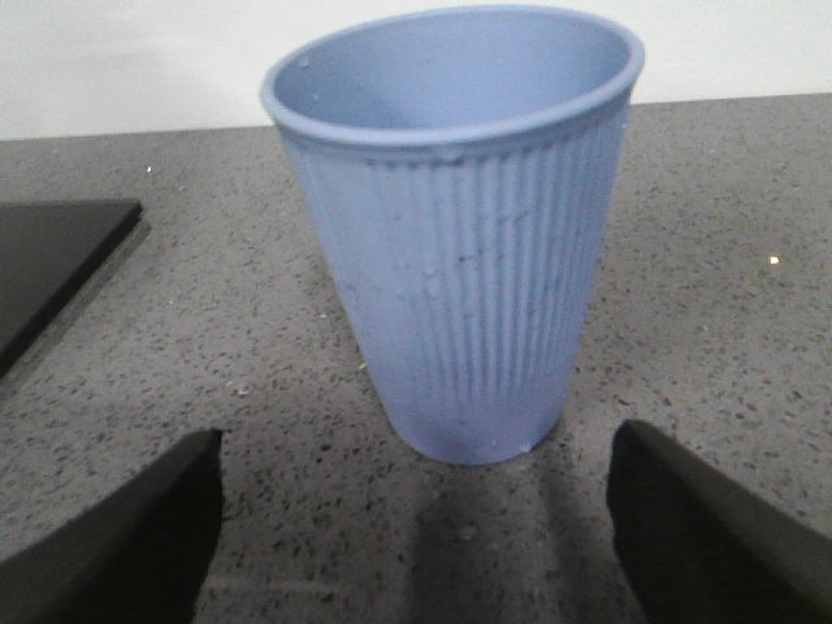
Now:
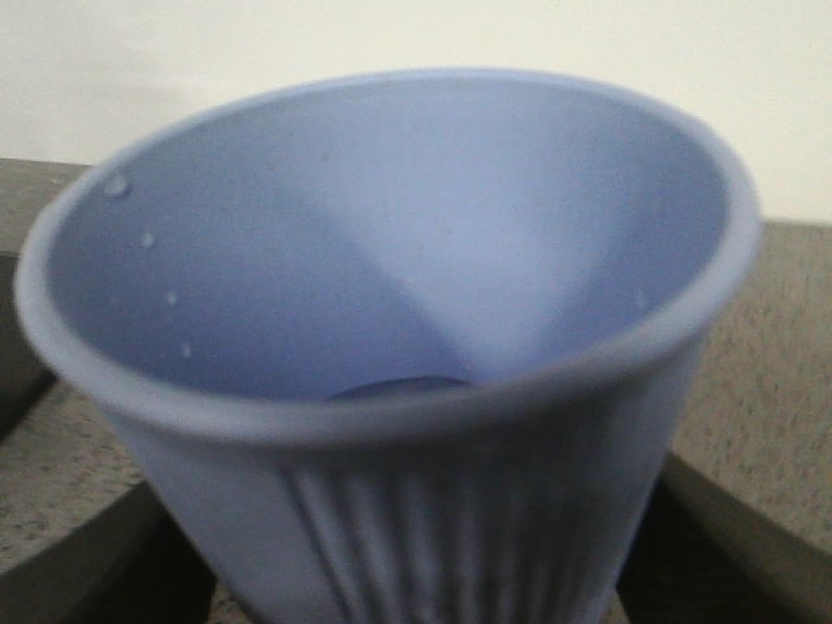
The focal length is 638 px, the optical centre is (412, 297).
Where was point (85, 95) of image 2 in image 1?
[67, 60]
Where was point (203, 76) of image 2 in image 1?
[172, 25]
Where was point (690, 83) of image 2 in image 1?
out of view
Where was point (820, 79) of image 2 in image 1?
out of view
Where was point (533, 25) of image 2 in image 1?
out of view
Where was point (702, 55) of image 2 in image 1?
out of view
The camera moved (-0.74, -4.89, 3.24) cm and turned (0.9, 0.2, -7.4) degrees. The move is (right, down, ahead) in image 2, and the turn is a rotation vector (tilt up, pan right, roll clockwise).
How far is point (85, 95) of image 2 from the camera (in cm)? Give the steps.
Same point in image 1: (67, 60)
Lens distortion: small
Corrected for the turn = (67, 60) rotated by (-0.9, -0.2, 7.4) degrees = (99, 29)
Disparity in y = 29 - 95 = -66 px
Pixels from centre = 29 - 297 = -268 px
Depth = (focal length × move down - pixels from centre × move ahead) / disparity = (638 × (-4.89) - (-268) × 3.24) / (-66) = (-3119.82 - (-868.32)) / (-66) = -2251.5 / (-66) = 34.1 cm
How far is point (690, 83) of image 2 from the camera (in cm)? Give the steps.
Same point in image 1: out of view, so can't triangulate
Depth by eye ≈ 30.0 cm
